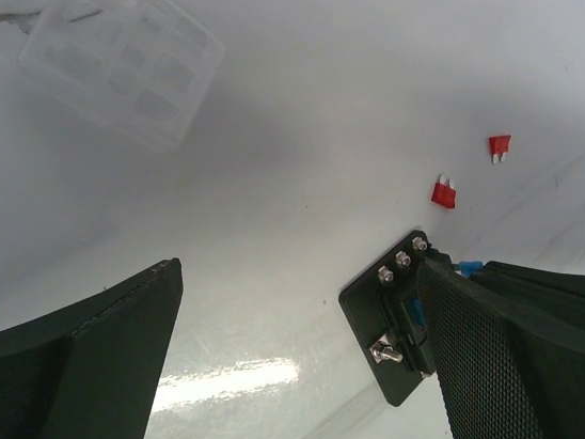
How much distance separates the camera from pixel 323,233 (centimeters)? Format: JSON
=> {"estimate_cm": 21.9}
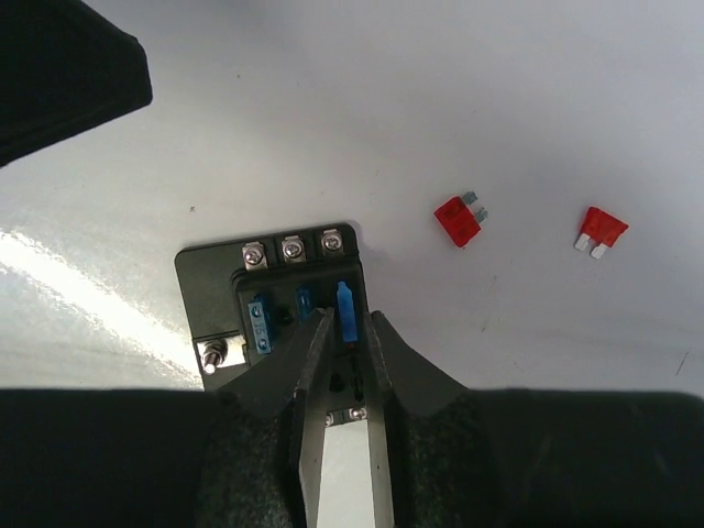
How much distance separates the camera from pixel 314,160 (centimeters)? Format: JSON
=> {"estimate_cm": 16.8}
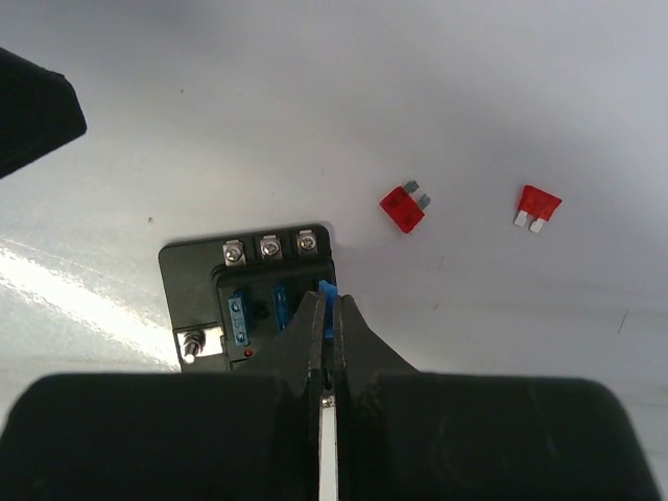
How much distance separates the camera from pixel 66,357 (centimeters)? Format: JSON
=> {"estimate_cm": 17.0}
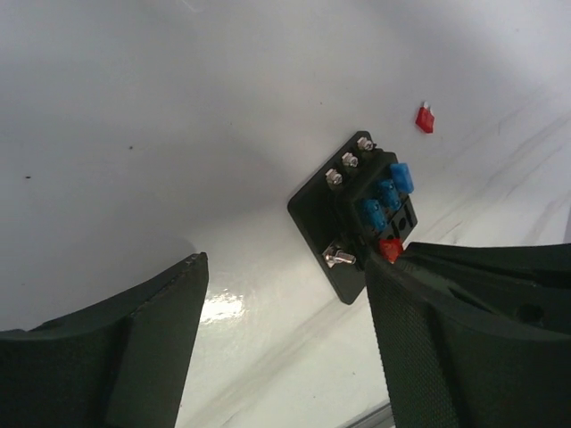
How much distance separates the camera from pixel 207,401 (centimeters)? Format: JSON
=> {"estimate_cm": 16.8}
